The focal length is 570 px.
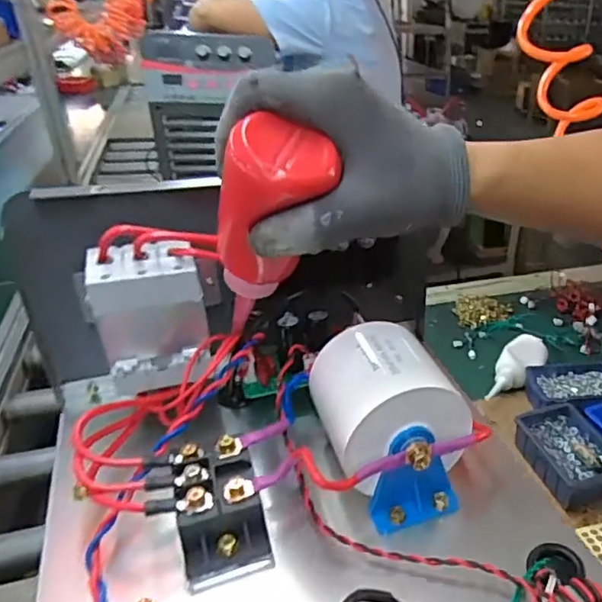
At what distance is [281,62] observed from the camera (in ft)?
4.342

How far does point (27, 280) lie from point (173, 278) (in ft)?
0.327

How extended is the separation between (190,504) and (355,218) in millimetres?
159

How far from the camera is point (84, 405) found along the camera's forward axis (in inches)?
16.97

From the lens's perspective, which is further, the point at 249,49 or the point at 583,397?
the point at 249,49

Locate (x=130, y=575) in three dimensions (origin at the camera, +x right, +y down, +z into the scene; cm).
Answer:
(-8.0, 13.9, 31.2)

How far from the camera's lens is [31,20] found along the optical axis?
5.467ft

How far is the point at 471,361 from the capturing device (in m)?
0.958

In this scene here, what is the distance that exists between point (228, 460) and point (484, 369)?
0.714 metres

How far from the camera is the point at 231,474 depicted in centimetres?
30.8

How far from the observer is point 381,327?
0.334 m

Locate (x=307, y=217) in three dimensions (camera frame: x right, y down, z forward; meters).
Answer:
(0.007, -0.036, 0.264)

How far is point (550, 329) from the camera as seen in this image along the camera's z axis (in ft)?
3.294

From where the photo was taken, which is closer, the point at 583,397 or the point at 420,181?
the point at 420,181

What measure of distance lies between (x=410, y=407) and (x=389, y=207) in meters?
0.102

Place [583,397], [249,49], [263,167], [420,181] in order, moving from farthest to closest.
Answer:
[249,49] > [583,397] > [420,181] > [263,167]

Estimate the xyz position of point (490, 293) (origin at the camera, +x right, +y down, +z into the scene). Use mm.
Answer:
(418, -16, 1182)

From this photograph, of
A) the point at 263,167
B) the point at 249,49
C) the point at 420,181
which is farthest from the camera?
the point at 249,49

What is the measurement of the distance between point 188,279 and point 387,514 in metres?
0.169

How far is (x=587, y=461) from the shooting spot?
66.5cm

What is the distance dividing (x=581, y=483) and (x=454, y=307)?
0.538 meters

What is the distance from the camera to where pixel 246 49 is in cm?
126.8
